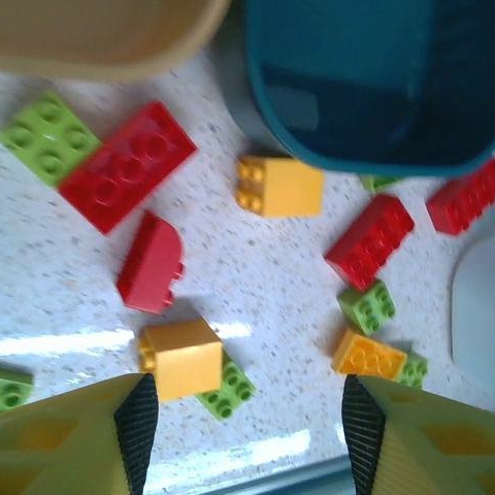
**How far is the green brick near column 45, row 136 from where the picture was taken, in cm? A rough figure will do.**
around 18 centimeters

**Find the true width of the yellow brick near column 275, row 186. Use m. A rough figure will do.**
around 0.03 meters

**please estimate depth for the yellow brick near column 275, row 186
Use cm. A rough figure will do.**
around 22 centimeters

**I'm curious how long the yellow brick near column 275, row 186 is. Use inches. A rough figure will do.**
around 2 inches

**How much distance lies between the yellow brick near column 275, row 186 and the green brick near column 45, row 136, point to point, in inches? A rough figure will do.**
around 4 inches

